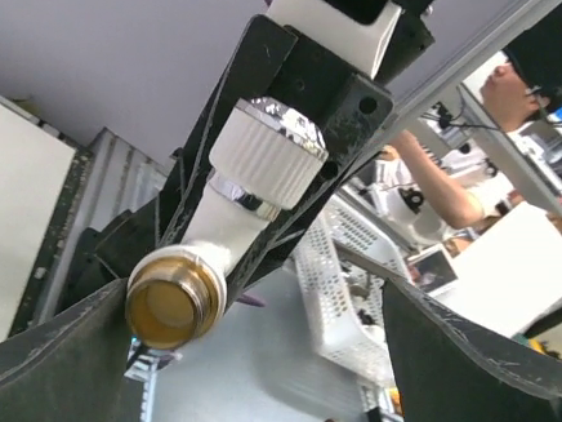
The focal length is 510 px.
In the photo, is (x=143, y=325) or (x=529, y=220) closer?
(x=143, y=325)

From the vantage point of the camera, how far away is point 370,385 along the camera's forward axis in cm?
81.7

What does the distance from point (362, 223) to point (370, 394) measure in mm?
351

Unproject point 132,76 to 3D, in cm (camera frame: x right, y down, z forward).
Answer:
(-20.3, -18.2, 68.5)

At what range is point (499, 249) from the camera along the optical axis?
12.178 ft

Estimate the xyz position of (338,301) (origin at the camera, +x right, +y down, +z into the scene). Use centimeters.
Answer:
(8.4, 13.4, 74.4)

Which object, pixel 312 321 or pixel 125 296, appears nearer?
pixel 125 296

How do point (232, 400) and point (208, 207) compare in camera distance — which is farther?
point (232, 400)

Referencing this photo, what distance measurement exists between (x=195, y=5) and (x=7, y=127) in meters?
0.272

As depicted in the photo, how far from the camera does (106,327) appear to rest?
118 mm

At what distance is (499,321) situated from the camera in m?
3.782

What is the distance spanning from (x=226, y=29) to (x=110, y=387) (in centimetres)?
60.5

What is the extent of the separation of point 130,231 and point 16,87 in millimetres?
388

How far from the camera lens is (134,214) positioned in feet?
1.391

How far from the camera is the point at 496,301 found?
3.748 m

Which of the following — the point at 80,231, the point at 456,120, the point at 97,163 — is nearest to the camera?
the point at 80,231

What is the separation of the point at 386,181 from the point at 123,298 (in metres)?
1.420

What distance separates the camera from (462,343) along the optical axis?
0.308 feet

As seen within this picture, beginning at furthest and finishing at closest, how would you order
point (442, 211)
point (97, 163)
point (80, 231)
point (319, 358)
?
point (442, 211) → point (319, 358) → point (97, 163) → point (80, 231)

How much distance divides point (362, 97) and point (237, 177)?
0.256ft

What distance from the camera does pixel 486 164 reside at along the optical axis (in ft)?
4.375

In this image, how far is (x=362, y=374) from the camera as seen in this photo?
798mm

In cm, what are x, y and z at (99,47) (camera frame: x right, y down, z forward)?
(-23.7, -21.3, 65.5)
